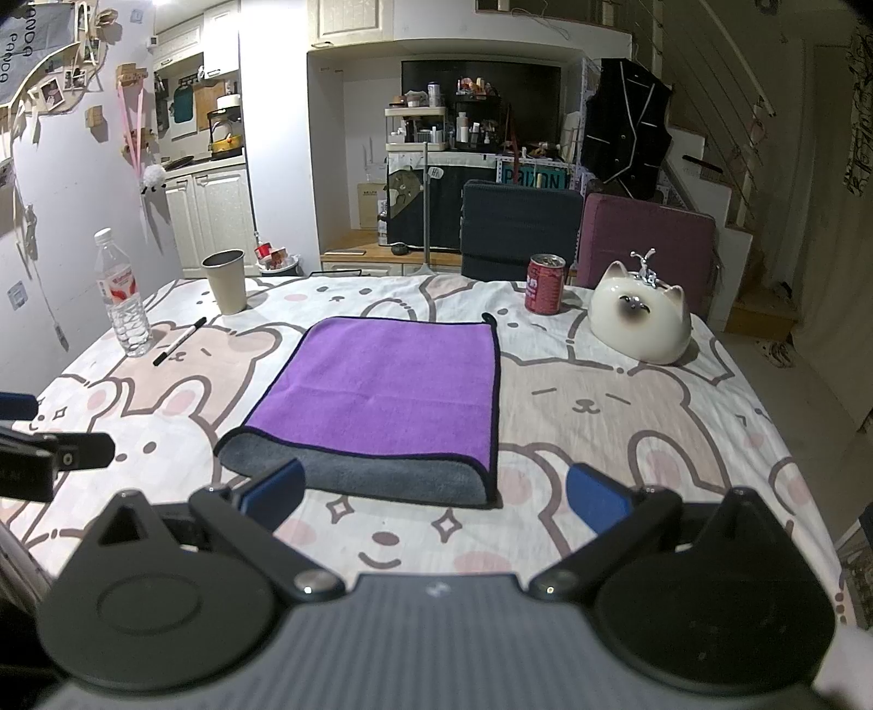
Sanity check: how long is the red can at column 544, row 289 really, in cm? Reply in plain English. Roughly 10.3 cm at its longest.
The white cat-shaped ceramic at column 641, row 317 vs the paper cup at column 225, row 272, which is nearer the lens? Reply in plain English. Going with the white cat-shaped ceramic.
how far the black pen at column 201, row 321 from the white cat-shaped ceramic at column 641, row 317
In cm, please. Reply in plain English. 73.0 cm or so.
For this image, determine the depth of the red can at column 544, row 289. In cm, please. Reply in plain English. About 64.2 cm from the camera.
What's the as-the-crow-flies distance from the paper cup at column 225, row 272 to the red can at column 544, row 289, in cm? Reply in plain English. I'd say 54.3 cm.
